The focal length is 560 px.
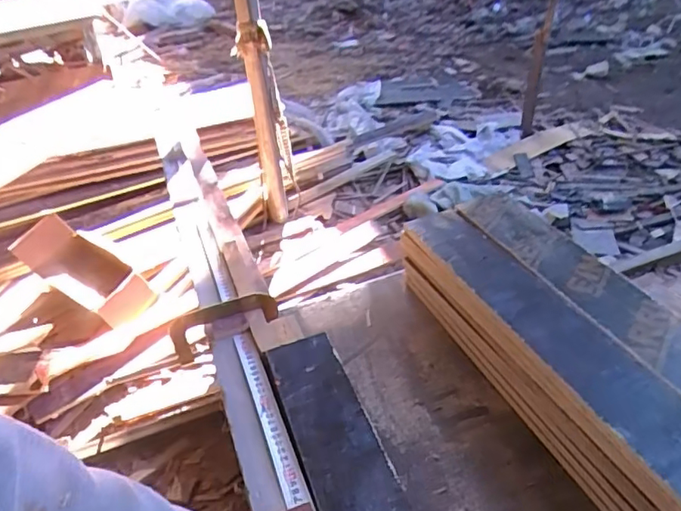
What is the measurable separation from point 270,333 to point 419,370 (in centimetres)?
19.9

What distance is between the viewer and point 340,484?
548mm

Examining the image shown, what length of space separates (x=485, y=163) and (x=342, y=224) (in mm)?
799

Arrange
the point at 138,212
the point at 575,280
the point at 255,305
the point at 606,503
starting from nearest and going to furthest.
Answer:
the point at 606,503 → the point at 575,280 → the point at 255,305 → the point at 138,212

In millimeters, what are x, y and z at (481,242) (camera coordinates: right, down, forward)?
(189, -18, 756)

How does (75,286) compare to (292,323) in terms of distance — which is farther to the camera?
(75,286)

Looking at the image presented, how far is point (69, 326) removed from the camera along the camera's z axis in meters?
1.733

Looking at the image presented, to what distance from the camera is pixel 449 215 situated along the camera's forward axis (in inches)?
31.58

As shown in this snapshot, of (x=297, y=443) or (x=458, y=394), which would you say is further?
(x=458, y=394)

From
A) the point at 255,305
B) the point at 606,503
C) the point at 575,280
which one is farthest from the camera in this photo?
the point at 255,305

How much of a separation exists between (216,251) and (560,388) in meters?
0.591

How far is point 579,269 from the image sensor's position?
2.265 feet

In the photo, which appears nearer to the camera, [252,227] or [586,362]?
[586,362]

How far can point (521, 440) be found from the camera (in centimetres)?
63.6

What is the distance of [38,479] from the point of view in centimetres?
27.9

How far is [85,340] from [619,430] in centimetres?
158.2

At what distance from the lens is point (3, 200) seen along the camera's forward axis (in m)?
2.052

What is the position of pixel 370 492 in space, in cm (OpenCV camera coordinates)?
(2.9, 22.8, 54.0)

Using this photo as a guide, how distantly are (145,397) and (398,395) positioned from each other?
1166 mm

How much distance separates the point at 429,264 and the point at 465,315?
0.302 feet

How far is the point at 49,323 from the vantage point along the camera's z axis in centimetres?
174.7

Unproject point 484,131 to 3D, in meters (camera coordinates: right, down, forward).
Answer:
(0.727, -0.623, 2.841)

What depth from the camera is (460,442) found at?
644mm
